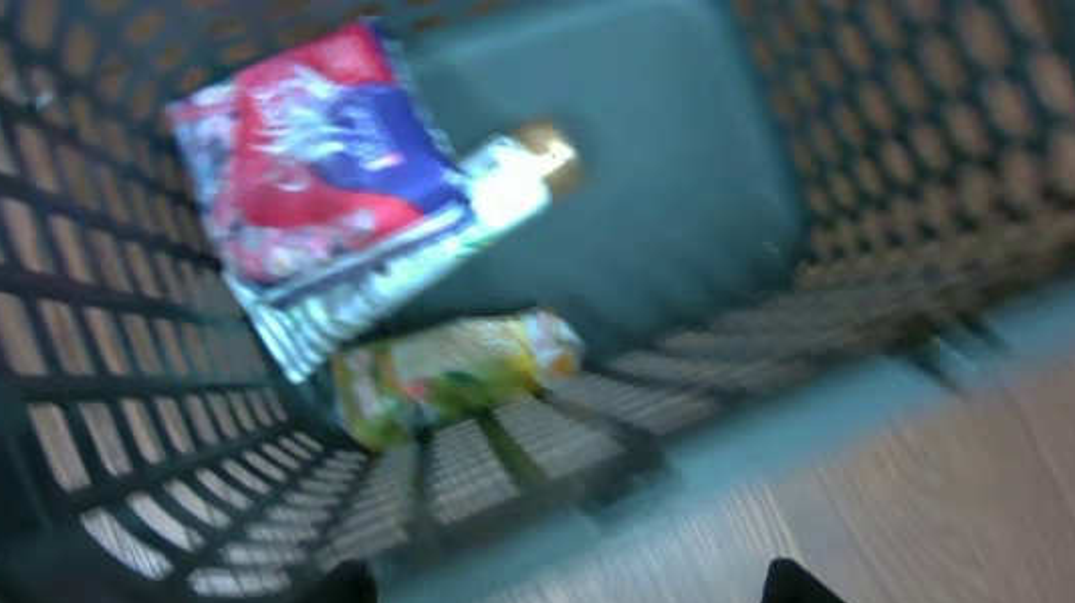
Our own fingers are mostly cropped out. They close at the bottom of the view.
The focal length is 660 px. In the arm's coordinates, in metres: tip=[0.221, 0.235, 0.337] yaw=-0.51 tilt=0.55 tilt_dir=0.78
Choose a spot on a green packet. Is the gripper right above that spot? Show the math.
Green packet: at (420, 380)
Spot straight below the gripper: (506, 521)
Error right in the picture ≈ -0.028 m
Error up in the picture ≈ 0.043 m
Picture right, in the arm's axes = (cos(yaw), sin(yaw)) = (cos(-0.51), sin(-0.51)) = (0.873, -0.488)
Picture up, in the arm's axes = (-sin(yaw), cos(yaw)) = (0.488, 0.873)
Move = error right × picture right + error up × picture up = -0.028 × (0.873, -0.488) + 0.043 × (0.488, 0.873) = (-0.003, 0.051) m
Target = tip + move = (0.221, 0.235) + (-0.003, 0.051) = (0.218, 0.286) m
Length of the move = √((-0.003)² + 0.051²) = 0.051 m
Lined up (within 0.02 m)? 0.051 ≥ 0.02, so no
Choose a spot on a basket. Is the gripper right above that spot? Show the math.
Basket: at (930, 150)
Spot straight below the gripper: (506, 521)
Error right in the picture ≈ 0.227 m
Error up in the picture ≈ 0.163 m
Picture right, in the arm's axes = (cos(yaw), sin(yaw)) = (cos(-0.51), sin(-0.51)) = (0.873, -0.488)
Picture up, in the arm's axes = (-sin(yaw), cos(yaw)) = (0.488, 0.873)
Move = error right × picture right + error up × picture up = 0.227 × (0.873, -0.488) + 0.163 × (0.488, 0.873) = (0.278, 0.032) m
Target = tip + move = (0.221, 0.235) + (0.278, 0.032) = (0.499, 0.267) m
Length of the move = √(0.278² + 0.032²) = 0.280 m
Lined up (within 0.02 m)? 0.280 ≥ 0.02, so no
